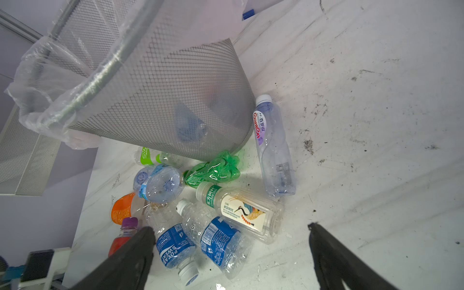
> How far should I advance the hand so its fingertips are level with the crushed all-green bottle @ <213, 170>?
18 centimeters.
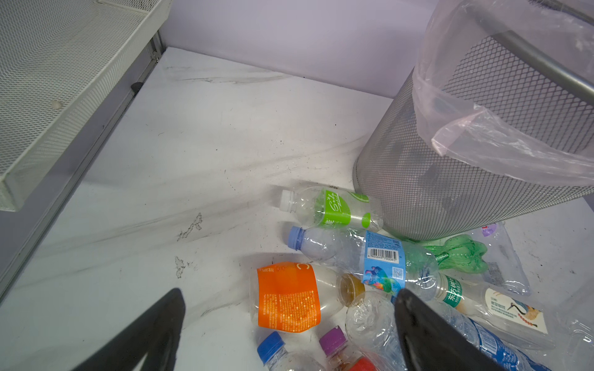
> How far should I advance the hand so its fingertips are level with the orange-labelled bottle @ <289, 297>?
11 centimeters.
